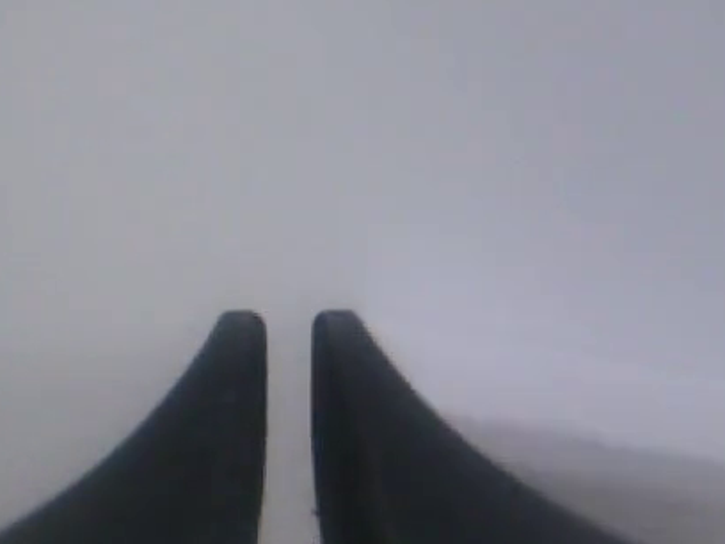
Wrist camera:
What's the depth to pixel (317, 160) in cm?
65.9 centimetres

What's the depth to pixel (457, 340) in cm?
67.4 centimetres

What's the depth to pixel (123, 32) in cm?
60.2 centimetres

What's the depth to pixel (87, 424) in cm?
66.2 centimetres

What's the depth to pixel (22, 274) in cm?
63.9 centimetres

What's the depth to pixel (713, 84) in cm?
64.5 centimetres

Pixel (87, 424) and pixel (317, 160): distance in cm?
26.2 centimetres

